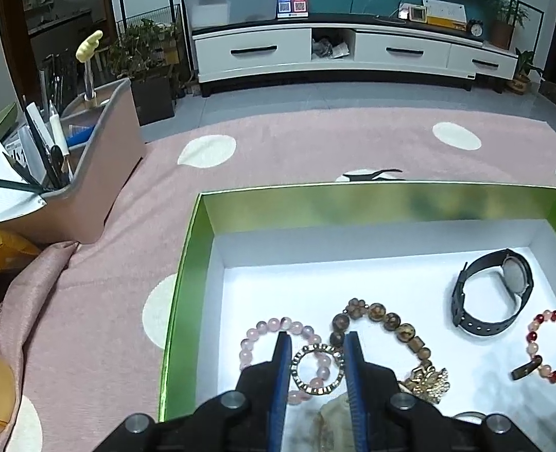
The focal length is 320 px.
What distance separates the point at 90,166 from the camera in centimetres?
26.2

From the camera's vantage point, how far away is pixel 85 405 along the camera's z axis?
6.45 inches

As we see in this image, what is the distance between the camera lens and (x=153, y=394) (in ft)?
0.563

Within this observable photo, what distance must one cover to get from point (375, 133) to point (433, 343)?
0.274 metres

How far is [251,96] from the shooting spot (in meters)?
1.596

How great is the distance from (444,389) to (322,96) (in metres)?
1.607

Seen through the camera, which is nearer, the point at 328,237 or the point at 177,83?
the point at 328,237

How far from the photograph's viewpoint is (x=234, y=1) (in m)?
1.301

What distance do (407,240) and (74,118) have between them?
36.5 centimetres

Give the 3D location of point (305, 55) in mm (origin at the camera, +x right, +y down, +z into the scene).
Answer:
(119, -923, 1529)

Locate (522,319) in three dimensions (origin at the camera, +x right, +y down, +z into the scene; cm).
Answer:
(18.3, 6.6, 17.8)

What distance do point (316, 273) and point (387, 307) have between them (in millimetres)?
56

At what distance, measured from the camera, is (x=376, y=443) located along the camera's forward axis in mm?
62

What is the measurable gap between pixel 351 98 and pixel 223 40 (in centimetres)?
73.6

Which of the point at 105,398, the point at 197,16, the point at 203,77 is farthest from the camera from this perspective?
the point at 203,77

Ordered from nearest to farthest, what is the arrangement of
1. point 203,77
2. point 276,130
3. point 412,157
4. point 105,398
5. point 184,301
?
point 184,301 < point 105,398 < point 412,157 < point 276,130 < point 203,77

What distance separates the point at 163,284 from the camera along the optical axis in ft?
0.764

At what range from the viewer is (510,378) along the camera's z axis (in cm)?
14.9

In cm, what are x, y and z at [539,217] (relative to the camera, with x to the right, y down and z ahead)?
(21.5, -1.4, 19.8)

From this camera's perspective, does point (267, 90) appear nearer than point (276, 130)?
No

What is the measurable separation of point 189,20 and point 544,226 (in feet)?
5.543

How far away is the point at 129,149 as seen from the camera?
13.40 inches

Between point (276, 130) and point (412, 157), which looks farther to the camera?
point (276, 130)
